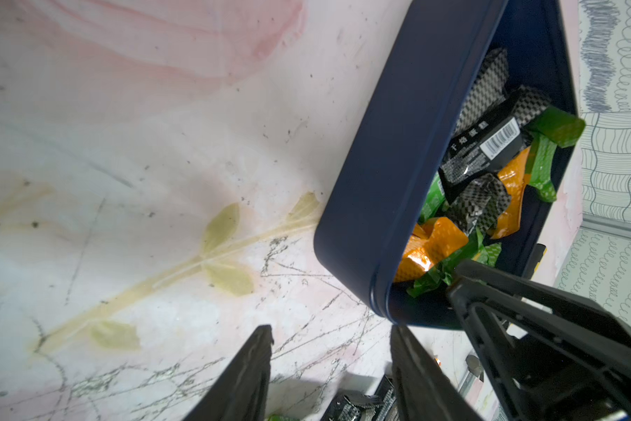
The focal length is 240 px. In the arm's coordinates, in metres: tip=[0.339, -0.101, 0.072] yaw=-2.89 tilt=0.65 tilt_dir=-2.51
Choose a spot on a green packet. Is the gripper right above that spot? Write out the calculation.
Green packet: pixel (435, 198)
Spot straight below the gripper: (277, 276)
Gap right in the image ~ 0.113 m
Gap up in the image ~ 0.035 m
Image right, in the arm's axes = (cos(yaw), sin(yaw)) = (cos(-2.89), sin(-2.89)) = (-0.969, -0.249)
Image up, in the arm's axes = (-sin(yaw), cos(yaw)) = (0.249, -0.969)
Move = gap right * image right + gap up * image up = 0.113 * (-0.969, -0.249) + 0.035 * (0.249, -0.969) = (-0.101, -0.062) m
Goal = tip + move = (0.339, -0.101) + (-0.101, -0.062) = (0.238, -0.163) m
Length of the move = sqrt((-0.101)**2 + (-0.062)**2) = 0.119 m
Lined up (within 0.02 m)? 0.119 >= 0.02, so no
